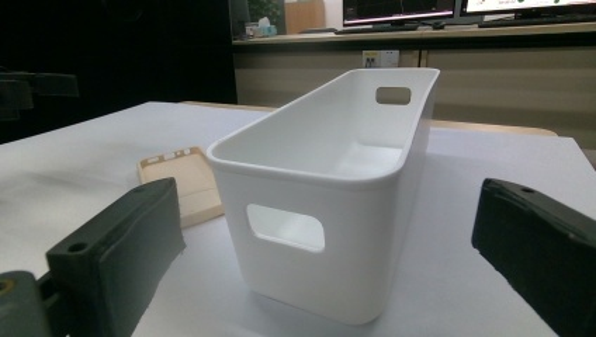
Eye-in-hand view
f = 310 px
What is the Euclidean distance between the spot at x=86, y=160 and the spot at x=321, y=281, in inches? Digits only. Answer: 16.5
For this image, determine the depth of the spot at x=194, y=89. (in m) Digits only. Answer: 1.642
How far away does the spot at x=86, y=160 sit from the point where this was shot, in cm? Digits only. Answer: 42.8
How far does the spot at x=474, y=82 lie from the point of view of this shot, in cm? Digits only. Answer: 134.4
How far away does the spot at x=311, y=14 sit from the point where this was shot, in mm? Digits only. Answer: 4435
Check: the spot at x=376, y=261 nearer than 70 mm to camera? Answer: No.
